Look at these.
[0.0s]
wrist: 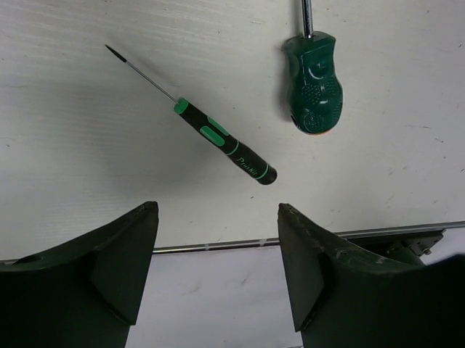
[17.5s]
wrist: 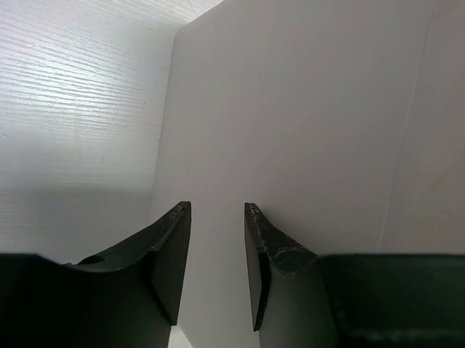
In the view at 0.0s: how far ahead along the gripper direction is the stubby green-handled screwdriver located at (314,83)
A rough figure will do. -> 7cm
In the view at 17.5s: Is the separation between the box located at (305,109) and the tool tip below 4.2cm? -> no
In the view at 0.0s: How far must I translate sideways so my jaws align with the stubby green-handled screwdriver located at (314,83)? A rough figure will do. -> 6cm to the right
